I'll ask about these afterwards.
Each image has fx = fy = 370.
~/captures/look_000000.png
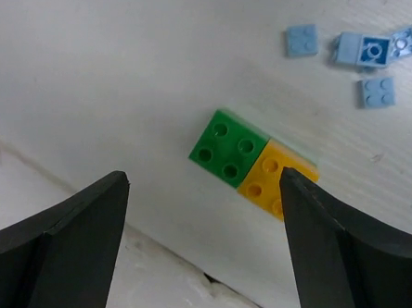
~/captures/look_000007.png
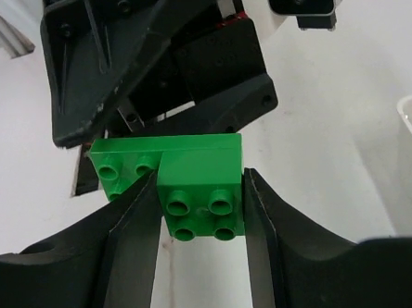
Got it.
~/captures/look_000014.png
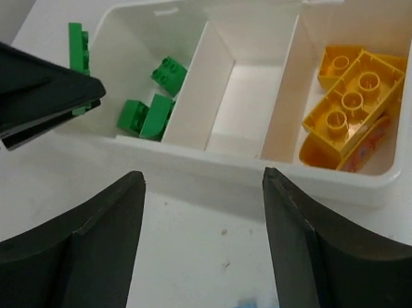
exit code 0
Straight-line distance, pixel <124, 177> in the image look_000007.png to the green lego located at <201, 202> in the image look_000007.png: 3.7 cm.
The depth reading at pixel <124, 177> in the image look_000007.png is 15.5 cm.
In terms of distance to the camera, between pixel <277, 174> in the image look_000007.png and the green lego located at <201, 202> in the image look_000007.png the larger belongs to pixel <277, 174> in the image look_000007.png.
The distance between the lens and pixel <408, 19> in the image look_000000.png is 19.0 cm.
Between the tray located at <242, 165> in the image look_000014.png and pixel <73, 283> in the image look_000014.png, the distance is 15.1 cm.
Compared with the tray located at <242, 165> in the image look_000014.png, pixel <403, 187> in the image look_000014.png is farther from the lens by 3.8 cm.
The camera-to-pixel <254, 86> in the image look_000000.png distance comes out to 21.4 cm.
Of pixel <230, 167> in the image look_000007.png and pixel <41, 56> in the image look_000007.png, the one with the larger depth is pixel <41, 56> in the image look_000007.png.
